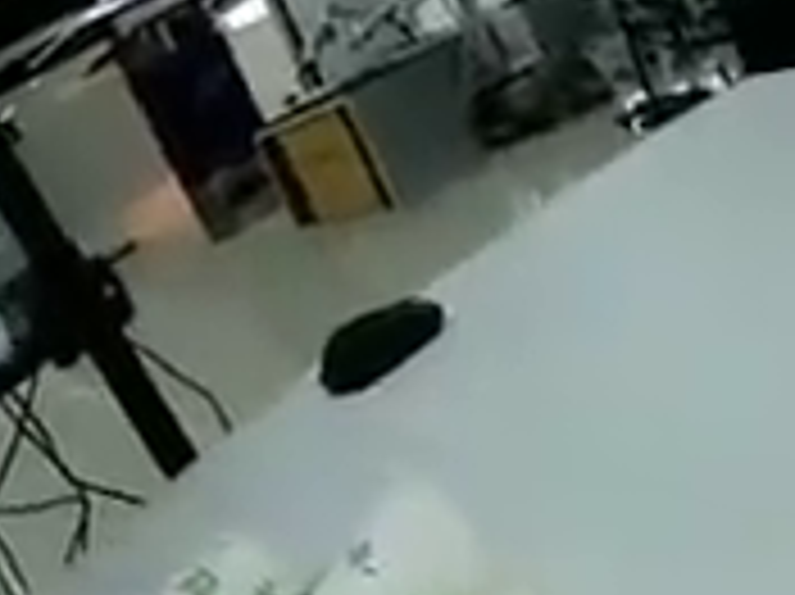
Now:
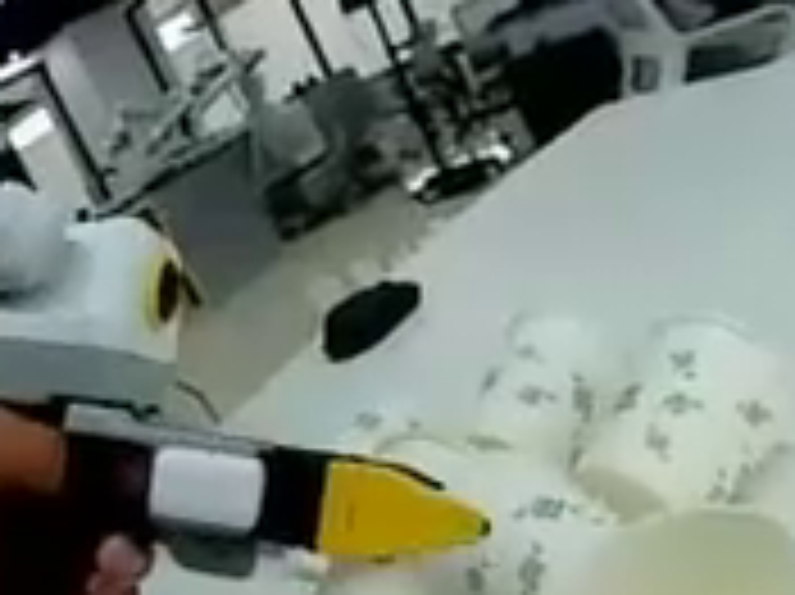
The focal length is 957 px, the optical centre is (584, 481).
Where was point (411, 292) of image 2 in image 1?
[431, 319]
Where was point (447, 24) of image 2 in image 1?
out of view
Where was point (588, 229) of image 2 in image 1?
[649, 265]
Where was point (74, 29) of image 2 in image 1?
out of view
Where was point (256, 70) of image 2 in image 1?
out of view
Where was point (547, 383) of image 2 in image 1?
out of view
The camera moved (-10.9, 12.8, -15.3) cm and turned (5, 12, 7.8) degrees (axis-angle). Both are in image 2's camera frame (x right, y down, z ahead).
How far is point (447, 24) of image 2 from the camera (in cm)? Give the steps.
Match in image 1: out of view, so can't triangulate
Depth by eye ≈ 468.0 cm
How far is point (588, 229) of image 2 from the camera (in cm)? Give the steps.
Match in image 1: (649, 265)
Lens distortion: small
Without the rotation = (649, 265) rotated by (-5, -12, -7.8) degrees = (424, 356)
Disparity in x = 424 − 588 = -164 px
Pixels from centre = 424 − 584 = -160 px
Depth = (focal length × move right − pixels from centre × move ahead) ÷ disparity = (957 × (-10.9) − (-160) × (-15.3)) ÷ (-164) = (-10431.3 − 2448) ÷ (-164) = -12879.3 ÷ (-164) = 78.5 cm
